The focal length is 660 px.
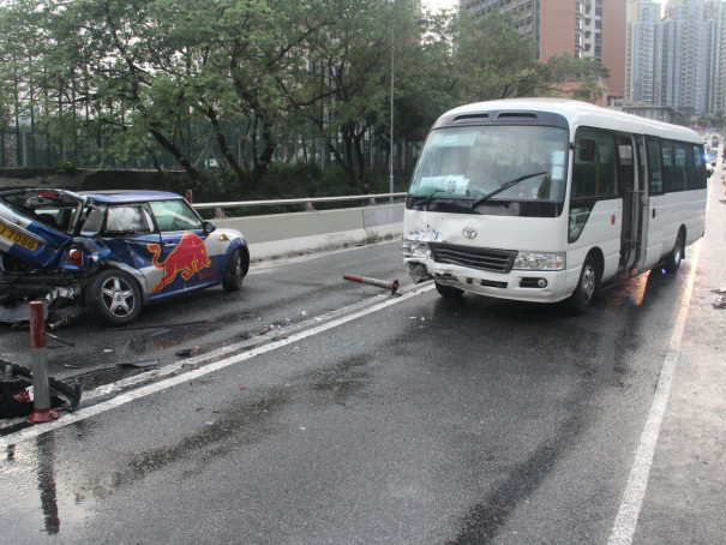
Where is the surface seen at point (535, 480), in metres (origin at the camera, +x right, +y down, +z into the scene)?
(1.11, 1.34, 4.24)

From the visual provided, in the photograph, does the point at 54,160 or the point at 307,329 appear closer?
the point at 307,329

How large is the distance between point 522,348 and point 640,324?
7.39 ft

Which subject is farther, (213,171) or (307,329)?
(213,171)

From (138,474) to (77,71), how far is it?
23.8 meters

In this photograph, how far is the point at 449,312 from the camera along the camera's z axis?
9.05 m

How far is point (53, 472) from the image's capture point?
4177mm

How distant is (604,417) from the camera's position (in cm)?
540

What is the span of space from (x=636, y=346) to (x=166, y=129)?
2133 cm

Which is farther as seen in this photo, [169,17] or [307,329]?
[169,17]

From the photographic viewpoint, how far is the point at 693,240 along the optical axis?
14028 mm

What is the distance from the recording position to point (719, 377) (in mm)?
6589

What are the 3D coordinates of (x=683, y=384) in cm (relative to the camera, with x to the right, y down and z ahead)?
(305, 107, 631)

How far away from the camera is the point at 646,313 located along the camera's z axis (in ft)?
30.6

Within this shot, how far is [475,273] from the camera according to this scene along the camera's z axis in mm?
8185

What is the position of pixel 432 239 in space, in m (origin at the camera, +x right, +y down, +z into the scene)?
(0.90, -0.43, 8.50)

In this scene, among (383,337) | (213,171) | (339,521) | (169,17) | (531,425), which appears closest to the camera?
(339,521)

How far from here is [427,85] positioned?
38.7m

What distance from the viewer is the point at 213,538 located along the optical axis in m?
3.46

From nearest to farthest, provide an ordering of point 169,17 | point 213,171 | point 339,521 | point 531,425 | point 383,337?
point 339,521, point 531,425, point 383,337, point 169,17, point 213,171

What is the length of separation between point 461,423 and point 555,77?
46907 mm

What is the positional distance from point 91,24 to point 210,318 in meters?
19.7

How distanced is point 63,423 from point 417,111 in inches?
1502
